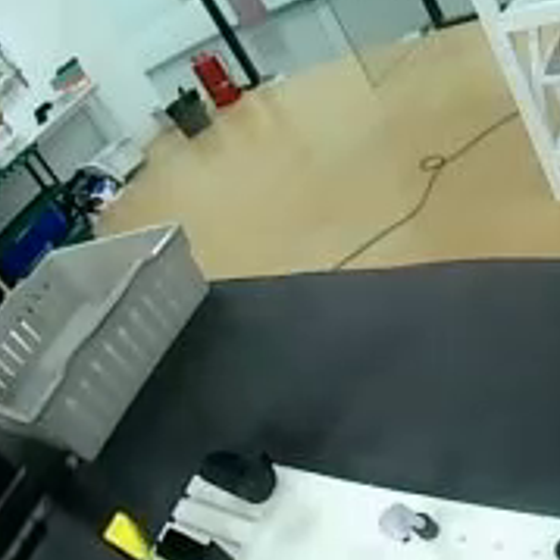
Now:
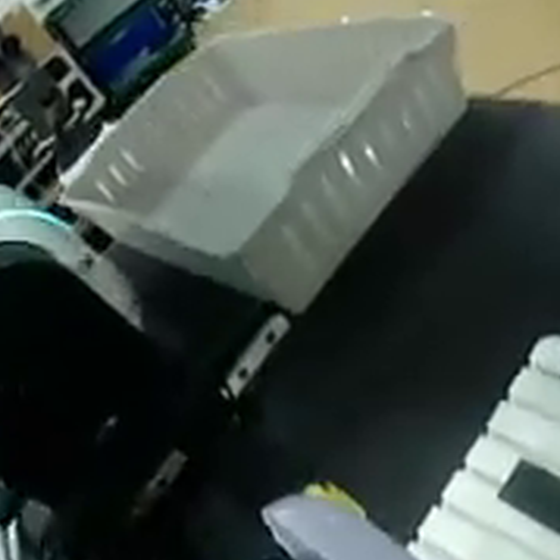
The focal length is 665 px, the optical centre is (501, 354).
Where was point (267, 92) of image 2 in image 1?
[90, 292]
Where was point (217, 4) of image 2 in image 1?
[112, 194]
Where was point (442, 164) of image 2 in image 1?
[184, 338]
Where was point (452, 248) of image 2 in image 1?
[178, 400]
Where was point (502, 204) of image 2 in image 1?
[211, 363]
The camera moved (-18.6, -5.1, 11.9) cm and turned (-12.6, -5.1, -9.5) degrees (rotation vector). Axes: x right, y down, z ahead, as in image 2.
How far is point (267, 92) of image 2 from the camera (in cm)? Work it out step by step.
Same point in image 1: (90, 292)
Lens distortion: too large to triangulate
Depth ≈ 60.5 cm
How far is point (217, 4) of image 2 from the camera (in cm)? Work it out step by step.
Same point in image 1: (112, 194)
Lens distortion: too large to triangulate
Depth ≈ 340.9 cm
